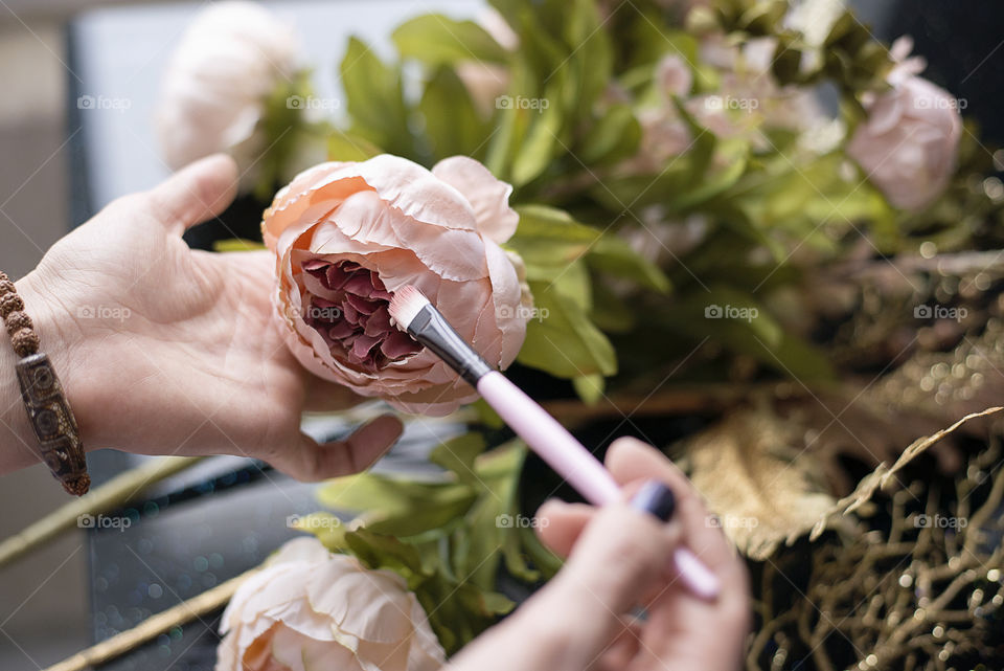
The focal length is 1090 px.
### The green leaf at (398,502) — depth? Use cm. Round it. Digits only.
42

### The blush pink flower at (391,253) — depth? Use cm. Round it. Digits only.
33

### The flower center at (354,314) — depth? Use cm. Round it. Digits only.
34

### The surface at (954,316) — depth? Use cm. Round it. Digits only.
49

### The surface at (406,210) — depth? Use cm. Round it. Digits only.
32

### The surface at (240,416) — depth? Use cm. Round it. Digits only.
36

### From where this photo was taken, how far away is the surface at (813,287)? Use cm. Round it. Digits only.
53

